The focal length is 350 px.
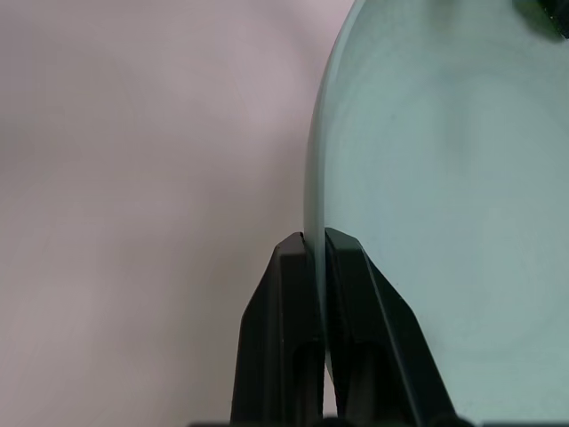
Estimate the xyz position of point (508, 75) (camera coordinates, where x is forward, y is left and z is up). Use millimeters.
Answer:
(142, -94, 57)

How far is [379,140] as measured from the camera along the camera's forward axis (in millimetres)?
118

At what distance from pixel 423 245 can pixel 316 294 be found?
6.6cm

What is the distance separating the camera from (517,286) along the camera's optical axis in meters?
0.13

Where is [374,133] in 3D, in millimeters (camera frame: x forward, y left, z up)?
(117, -32, 27)

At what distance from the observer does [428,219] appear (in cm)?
12.2

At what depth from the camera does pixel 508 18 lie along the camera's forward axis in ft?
0.46

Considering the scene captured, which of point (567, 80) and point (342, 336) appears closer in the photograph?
point (342, 336)

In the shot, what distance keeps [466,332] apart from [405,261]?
3.8 cm

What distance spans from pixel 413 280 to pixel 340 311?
62 millimetres

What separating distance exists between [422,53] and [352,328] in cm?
10.7

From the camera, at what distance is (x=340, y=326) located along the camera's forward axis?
0.07m

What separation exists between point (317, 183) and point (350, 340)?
3.7 centimetres

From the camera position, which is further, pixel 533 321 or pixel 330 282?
pixel 533 321

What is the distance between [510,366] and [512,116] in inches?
3.86

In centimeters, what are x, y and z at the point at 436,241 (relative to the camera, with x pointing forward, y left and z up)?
(12.3, -5.5, -1.0)

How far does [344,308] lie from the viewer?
0.07 m

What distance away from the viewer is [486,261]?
0.13m

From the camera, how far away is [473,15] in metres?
0.13

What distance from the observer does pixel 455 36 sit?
0.13m

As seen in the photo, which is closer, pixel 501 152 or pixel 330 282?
pixel 330 282
